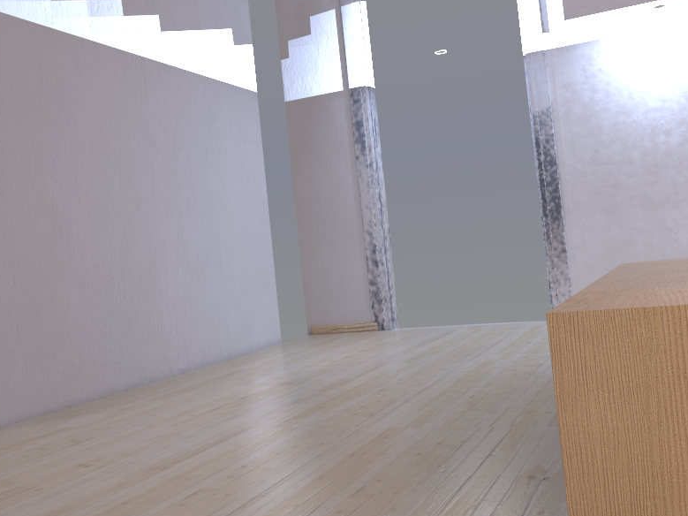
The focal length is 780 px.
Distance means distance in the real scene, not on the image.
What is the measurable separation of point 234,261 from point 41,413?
136 centimetres

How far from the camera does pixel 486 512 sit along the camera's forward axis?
3.98ft

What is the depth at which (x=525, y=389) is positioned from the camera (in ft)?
7.14

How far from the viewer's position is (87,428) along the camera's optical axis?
2.20 m

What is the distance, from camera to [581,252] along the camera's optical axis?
3782 mm

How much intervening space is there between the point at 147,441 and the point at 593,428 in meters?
1.24

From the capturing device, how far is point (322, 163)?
4.29 m

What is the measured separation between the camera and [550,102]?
380cm

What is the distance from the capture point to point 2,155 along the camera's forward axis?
2.44 meters

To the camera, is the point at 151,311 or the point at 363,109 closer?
the point at 151,311

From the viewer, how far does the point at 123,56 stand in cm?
304

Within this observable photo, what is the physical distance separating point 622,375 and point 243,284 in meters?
2.84

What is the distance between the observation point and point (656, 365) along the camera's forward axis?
1012mm

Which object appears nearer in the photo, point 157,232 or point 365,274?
point 157,232

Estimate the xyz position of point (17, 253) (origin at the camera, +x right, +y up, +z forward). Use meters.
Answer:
(-1.04, 0.02, 2.46)

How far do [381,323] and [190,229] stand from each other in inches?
50.3

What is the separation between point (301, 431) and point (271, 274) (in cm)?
216

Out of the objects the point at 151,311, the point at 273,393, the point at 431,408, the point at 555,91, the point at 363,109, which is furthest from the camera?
the point at 363,109

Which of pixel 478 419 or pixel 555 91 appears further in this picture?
pixel 555 91

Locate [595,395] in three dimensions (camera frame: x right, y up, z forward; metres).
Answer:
(0.33, -0.18, 1.04)

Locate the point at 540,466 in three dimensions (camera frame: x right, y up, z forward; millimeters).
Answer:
(350, -372, 1433)

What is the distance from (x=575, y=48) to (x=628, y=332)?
3.03m

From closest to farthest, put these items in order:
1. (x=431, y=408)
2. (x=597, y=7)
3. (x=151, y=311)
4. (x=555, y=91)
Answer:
(x=431, y=408) → (x=151, y=311) → (x=597, y=7) → (x=555, y=91)
